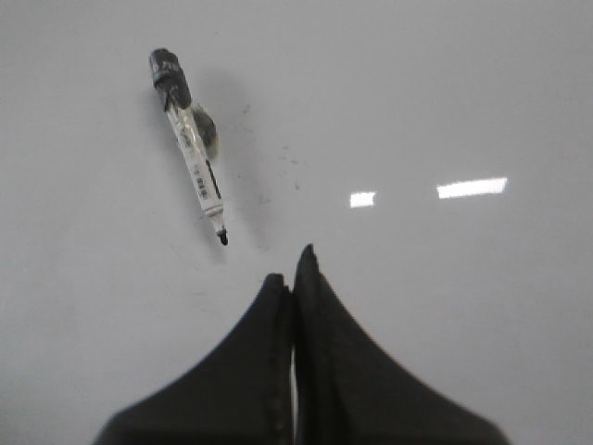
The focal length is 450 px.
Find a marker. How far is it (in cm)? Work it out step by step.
Pixel: (188, 139)
Endpoints: (162, 48), (223, 205)
Apparent size = sqrt((223 - 162)^2 + (205 - 48)^2) = 168 px
Actual size: about 11.4 cm
Depth = focal length * actual size / apparent size = 450 * 11.4 / 168 = 30.5 cm
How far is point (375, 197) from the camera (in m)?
0.325
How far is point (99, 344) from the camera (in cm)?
33.0
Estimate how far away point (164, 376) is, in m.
0.325
